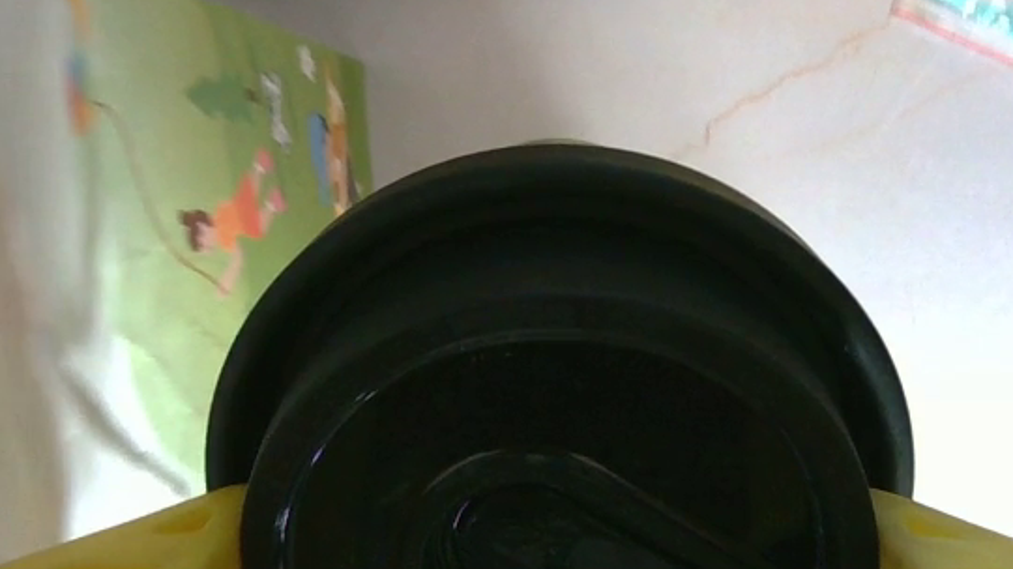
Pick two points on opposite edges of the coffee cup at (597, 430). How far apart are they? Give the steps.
True size ≈ 8.6 cm
Edge pixels: (210, 430), (909, 430)
Apparent size = 909 - 210 = 699 px
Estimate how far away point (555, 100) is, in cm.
35.5
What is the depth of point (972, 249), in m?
0.36
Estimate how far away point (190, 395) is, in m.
0.18
